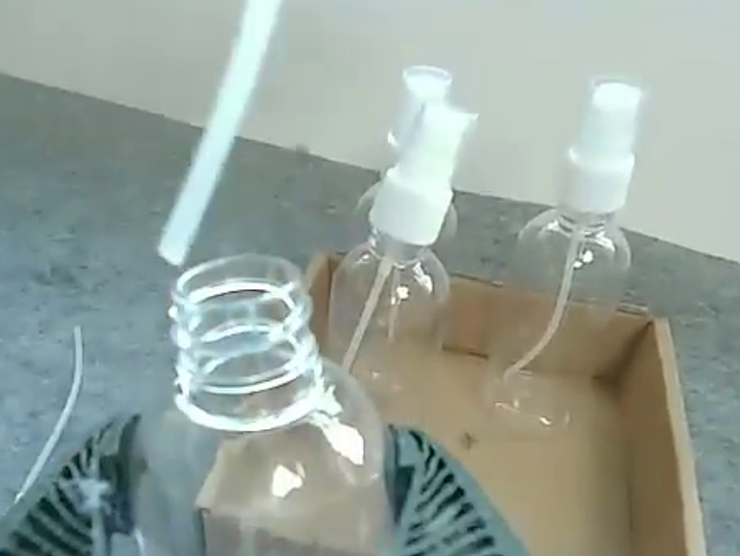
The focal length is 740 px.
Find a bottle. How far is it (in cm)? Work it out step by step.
Position in the image: (263, 512)
Edge pixels: (135, 473), (382, 473)
Size in pixels = 382 - 135 = 247 px
Real size ≈ 3.6 cm
Depth = focal length · real size / size in pixels = 740 · 3.6 / 247 = 10.8 cm
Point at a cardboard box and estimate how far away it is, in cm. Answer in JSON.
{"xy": [596, 494], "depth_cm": 28.8}
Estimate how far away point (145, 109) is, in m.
0.57
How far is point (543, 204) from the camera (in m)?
0.46
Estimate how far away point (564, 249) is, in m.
0.27
